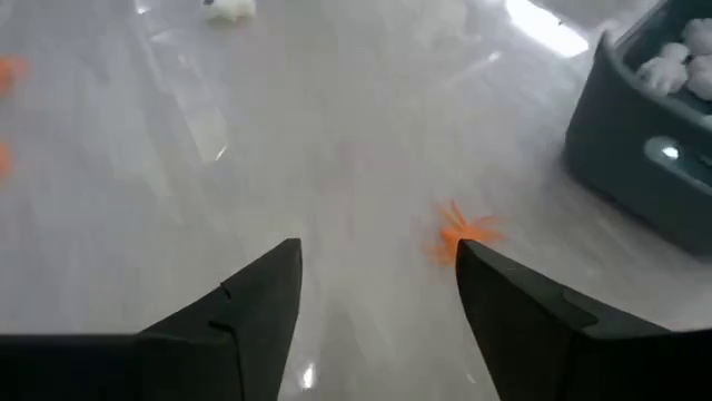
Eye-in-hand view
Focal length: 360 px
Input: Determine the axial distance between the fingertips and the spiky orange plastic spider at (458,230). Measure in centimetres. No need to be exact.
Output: Still 5cm.
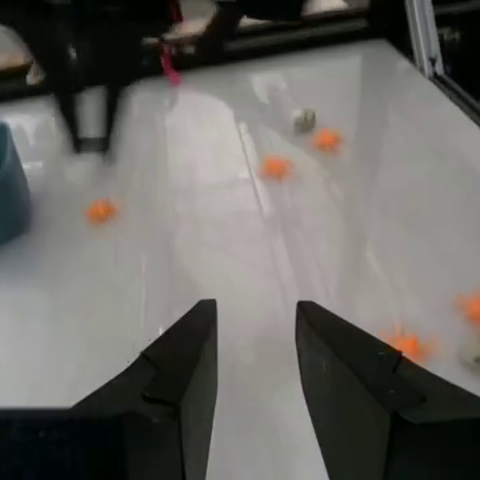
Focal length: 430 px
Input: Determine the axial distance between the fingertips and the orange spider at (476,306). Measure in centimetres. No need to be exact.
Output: Still 13cm.
